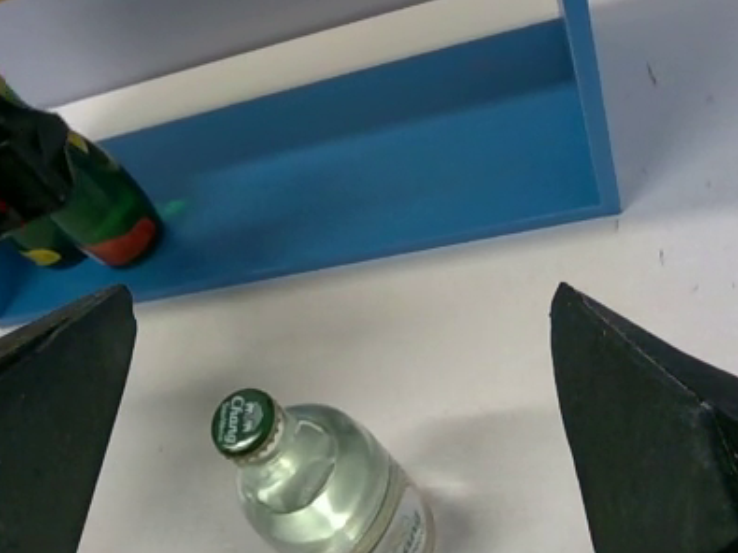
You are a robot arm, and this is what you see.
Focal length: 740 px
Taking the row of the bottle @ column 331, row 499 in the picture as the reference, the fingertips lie above it.
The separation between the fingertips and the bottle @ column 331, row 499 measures 0.178 metres.
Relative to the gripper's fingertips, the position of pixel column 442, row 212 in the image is higher.
